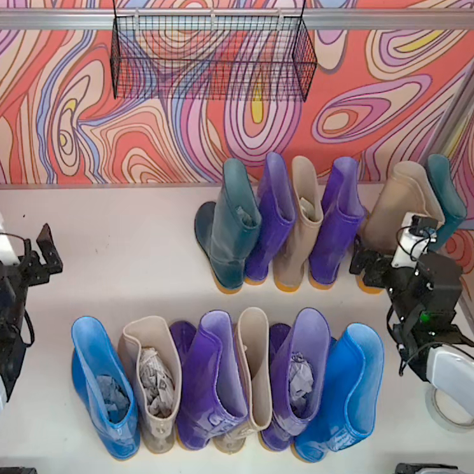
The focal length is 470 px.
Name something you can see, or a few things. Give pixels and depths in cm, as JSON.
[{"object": "purple boot", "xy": [298, 352], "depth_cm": 75.4}, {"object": "purple boot", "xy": [209, 358], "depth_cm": 69.0}]
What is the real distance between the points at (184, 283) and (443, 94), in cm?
73.2
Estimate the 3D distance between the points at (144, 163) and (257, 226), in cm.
50.1
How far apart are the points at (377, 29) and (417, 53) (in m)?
0.109
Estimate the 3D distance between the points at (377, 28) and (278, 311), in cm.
65.4
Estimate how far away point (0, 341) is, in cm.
61.6
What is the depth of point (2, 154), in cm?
118.6
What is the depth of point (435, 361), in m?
0.616
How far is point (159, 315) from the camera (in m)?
0.684
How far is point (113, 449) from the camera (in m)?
0.778
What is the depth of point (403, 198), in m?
0.892
